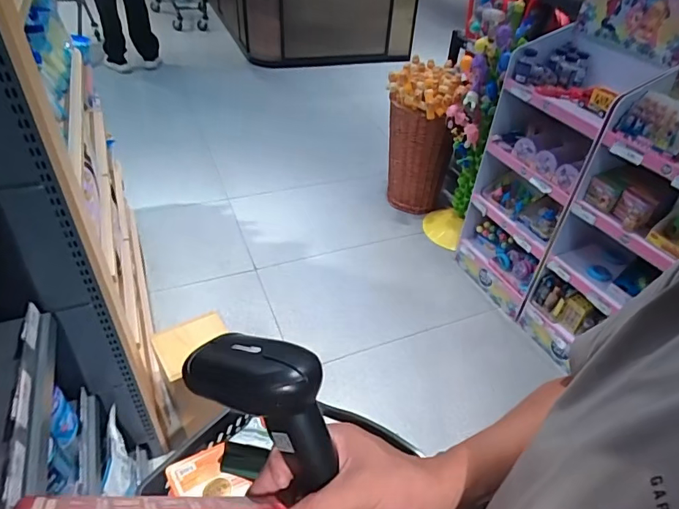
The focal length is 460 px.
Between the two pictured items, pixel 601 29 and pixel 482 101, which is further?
pixel 482 101

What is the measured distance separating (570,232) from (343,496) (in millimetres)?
1544

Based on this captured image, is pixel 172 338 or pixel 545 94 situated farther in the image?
pixel 545 94

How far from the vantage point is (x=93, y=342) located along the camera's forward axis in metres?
1.08

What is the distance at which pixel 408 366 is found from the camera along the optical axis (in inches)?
71.48

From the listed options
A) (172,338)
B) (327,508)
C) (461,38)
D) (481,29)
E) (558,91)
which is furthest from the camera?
(461,38)

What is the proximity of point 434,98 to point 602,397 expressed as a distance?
189.5 centimetres

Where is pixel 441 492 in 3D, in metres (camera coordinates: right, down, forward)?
(0.075, 0.173, 0.330)

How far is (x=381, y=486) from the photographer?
1.042 ft

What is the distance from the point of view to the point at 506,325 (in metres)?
1.89

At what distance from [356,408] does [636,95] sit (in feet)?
4.51

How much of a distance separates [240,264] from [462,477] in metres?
1.81

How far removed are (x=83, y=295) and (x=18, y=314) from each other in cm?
10.9

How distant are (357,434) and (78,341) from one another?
908 millimetres

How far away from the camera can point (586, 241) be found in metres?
1.66

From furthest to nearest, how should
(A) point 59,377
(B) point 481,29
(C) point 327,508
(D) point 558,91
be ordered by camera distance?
(B) point 481,29 > (D) point 558,91 > (A) point 59,377 > (C) point 327,508

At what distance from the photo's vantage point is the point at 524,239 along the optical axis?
1.82 meters

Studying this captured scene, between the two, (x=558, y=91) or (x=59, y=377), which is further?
(x=558, y=91)

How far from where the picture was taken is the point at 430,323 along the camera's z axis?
1.91m

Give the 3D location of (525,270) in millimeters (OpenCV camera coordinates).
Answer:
(809, 68, 1939)

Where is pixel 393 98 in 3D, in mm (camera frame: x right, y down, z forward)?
(249, -698, 2057)

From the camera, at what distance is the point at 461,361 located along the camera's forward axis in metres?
1.83

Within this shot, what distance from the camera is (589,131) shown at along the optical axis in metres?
1.44
